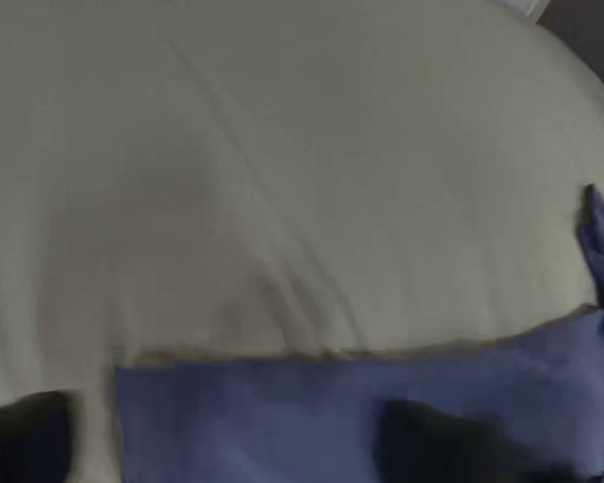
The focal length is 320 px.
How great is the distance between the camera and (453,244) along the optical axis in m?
0.218

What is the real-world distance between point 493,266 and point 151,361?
24.3 centimetres

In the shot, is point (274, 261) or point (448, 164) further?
point (448, 164)

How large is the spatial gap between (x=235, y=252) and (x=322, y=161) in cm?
9.0

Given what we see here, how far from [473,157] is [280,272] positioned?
0.217 m

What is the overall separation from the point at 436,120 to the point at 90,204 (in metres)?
0.291

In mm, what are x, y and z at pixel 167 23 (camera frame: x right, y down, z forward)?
(-121, -224, 253)

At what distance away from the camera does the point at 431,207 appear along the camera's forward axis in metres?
0.226

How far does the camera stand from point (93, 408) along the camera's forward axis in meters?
0.119

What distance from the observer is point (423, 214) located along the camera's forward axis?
0.220 meters

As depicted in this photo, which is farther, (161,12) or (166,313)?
(161,12)

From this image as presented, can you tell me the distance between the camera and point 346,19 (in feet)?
1.065

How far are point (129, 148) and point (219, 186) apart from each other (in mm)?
68

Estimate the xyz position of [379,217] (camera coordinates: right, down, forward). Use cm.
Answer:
(5.1, -1.6, 20.8)

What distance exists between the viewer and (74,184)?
162 millimetres

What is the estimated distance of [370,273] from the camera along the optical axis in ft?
0.624

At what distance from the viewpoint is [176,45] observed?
0.238 meters

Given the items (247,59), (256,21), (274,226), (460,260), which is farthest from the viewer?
(256,21)

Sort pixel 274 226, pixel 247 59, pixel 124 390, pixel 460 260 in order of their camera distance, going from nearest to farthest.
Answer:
pixel 124 390
pixel 274 226
pixel 460 260
pixel 247 59

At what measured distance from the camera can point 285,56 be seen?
0.259 m

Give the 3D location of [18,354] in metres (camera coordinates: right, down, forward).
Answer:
(-0.148, 0.061, 0.114)

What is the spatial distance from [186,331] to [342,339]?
8.4cm
